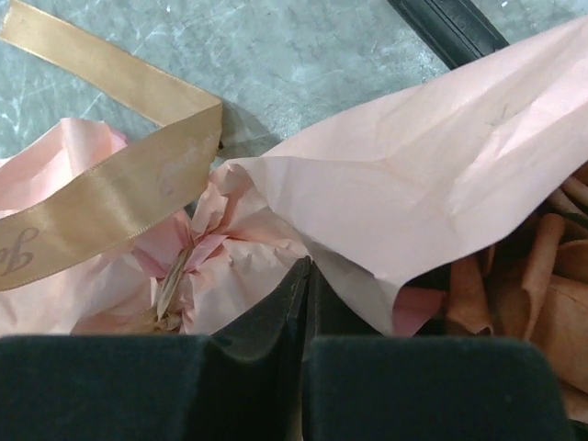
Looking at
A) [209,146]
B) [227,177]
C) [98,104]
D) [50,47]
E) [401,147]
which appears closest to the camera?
[401,147]

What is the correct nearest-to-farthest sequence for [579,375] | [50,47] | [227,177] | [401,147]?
[579,375] < [401,147] < [227,177] < [50,47]

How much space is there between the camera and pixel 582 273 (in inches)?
3.79

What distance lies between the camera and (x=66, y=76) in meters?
0.256

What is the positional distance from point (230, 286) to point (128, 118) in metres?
0.131

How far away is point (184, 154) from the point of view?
0.164 meters

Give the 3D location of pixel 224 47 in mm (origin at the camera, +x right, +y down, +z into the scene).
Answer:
(-32, -81, 190)

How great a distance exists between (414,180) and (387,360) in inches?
3.35

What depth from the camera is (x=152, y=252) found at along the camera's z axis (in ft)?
0.528

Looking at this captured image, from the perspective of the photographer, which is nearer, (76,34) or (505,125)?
(505,125)

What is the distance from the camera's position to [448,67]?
0.136 m

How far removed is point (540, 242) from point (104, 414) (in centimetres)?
10.1

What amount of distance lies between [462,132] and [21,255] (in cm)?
15.2

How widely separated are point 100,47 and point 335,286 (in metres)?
0.214

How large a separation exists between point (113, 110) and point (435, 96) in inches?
7.33

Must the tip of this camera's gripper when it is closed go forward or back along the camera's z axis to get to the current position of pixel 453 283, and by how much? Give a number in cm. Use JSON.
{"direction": "back", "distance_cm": 4.6}

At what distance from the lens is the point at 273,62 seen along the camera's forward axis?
0.175 metres

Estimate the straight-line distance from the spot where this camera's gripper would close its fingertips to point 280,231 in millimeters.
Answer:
18

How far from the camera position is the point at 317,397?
0.030 m

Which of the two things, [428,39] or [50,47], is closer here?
[428,39]

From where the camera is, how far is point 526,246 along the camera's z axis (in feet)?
0.337

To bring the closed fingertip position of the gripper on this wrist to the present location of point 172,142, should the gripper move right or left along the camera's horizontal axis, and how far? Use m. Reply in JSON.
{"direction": "left", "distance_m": 0.054}

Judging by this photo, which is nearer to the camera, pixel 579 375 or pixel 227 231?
pixel 579 375

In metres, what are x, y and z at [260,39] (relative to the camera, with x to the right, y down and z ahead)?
(-0.015, -0.081, 0.179)

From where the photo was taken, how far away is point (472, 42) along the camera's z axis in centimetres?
12.5

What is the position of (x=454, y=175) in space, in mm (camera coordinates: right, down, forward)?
(42, -12, 102)

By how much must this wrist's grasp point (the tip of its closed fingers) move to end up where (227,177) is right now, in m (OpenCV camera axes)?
(-0.031, -0.034, 0.000)
